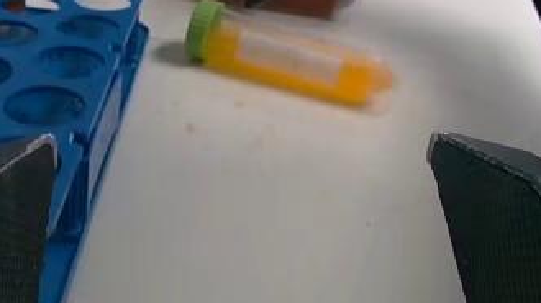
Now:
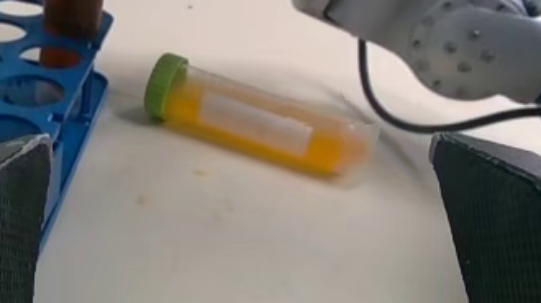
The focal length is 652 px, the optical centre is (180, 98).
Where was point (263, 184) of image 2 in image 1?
[298, 113]
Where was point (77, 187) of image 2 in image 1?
[131, 118]
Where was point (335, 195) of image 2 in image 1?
[365, 122]
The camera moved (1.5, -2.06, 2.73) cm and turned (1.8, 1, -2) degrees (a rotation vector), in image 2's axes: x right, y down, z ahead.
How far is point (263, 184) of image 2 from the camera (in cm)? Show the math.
Same point in image 1: (298, 113)
Lens distortion: small
With the camera's turn undone = (298, 113) rotated by (-1.8, -1, 2) degrees = (285, 137)
Disparity in y = 137 − 184 = -47 px
Pixels from centre = 137 − 98 = 39 px
Depth = (focal length × move down − pixels from centre × move ahead) / disparity = (652 × (-2.06) − 39 × 2.73) / (-47) = (-1343.12 − 106.47) / (-47) = -1449.59 / (-47) = 30.8 cm
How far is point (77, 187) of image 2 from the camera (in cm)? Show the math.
Same point in image 1: (131, 118)
Lens distortion: small
With the camera's turn undone = (131, 118) rotated by (-1.8, -1, 2) degrees = (118, 137)
Disparity in y = 137 − 187 = -50 px
Pixels from centre = 137 − 98 = 39 px
Depth = (focal length × move down − pixels from centre × move ahead) / disparity = (652 × (-2.06) − 39 × 2.73) / (-50) = (-1343.12 − 106.47) / (-50) = -1449.59 / (-50) = 29.0 cm
